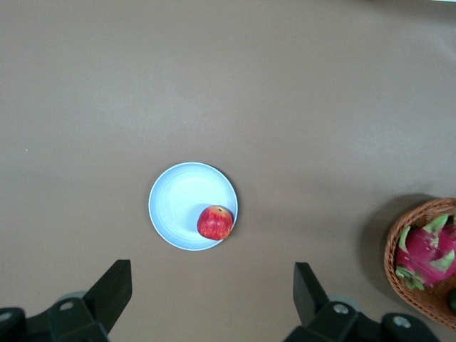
- If the jaws kept going straight ahead, would they pass within 50mm of the apple?
- Nope.
- What forward advance puts the fingertips level with the apple?
- 397mm.
